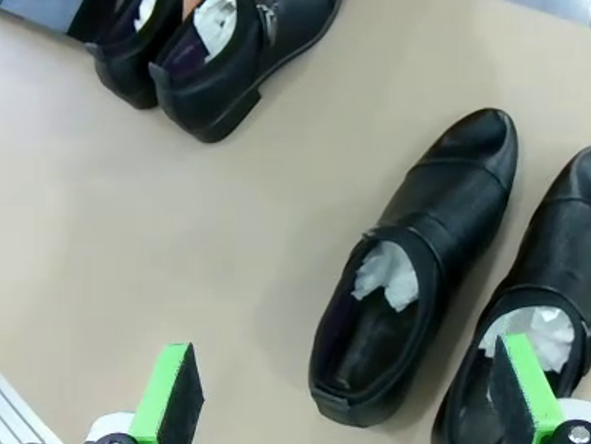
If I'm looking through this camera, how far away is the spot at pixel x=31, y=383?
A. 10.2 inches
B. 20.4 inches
B
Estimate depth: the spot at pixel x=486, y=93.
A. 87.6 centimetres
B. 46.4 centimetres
B
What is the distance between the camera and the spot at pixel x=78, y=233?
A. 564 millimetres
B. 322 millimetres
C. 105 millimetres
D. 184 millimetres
A
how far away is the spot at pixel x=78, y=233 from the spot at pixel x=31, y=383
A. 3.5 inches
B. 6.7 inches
B
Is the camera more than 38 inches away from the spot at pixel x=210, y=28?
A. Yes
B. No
B
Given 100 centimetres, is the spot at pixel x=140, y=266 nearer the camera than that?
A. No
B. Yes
B
